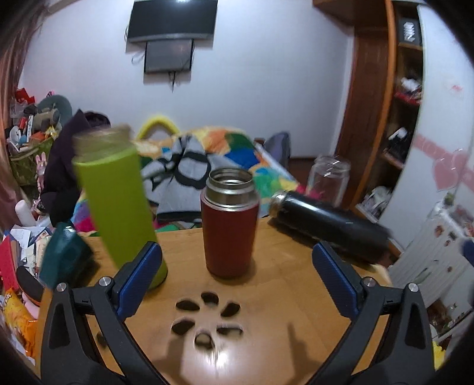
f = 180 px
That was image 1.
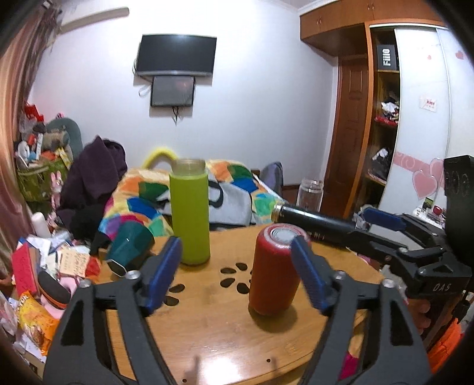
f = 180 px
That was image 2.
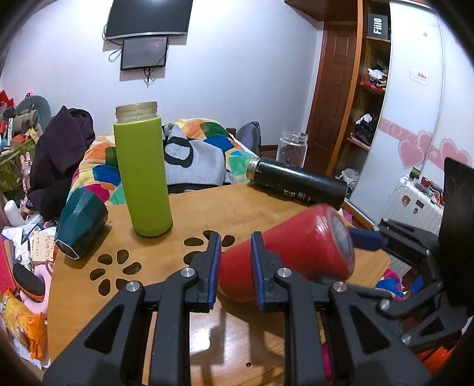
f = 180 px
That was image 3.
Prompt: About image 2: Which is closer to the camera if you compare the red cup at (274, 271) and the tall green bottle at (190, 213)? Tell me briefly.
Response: the red cup

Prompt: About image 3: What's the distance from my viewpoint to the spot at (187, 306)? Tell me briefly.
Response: The depth is 6.6 cm.

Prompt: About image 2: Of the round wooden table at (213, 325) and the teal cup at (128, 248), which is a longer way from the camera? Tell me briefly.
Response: That would be the teal cup.

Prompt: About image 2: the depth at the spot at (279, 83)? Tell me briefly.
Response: 180.4 cm, roughly.

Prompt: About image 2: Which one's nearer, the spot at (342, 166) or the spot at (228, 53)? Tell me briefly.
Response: I'd say the spot at (228, 53).

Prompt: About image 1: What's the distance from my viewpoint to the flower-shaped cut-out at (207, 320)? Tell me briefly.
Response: It's about 15.9 cm away.

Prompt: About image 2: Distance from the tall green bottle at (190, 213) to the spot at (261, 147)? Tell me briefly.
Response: The distance is about 188.1 cm.

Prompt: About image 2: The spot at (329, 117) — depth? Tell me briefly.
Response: The spot at (329, 117) sits about 225.3 cm away.

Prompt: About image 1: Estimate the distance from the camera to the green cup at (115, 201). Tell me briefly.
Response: 12.5 cm or so.

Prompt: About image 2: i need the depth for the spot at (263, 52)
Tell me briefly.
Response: Roughly 157.9 cm.

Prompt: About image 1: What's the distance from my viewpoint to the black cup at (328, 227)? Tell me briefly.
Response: Looks like 24.7 cm.

